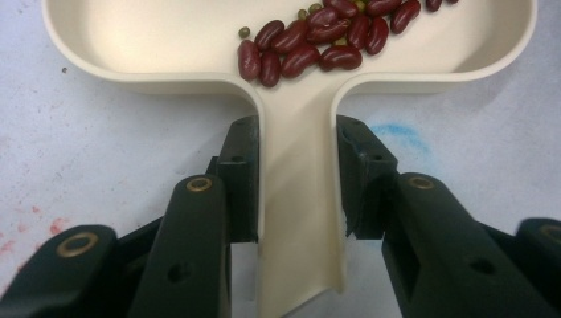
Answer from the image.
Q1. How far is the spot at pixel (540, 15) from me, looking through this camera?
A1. Around 12.4 centimeters

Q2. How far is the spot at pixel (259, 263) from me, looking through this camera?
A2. Around 9.2 centimeters

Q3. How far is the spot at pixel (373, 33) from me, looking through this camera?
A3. Around 10.6 centimeters

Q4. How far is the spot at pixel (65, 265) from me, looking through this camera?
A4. Around 4.1 centimeters

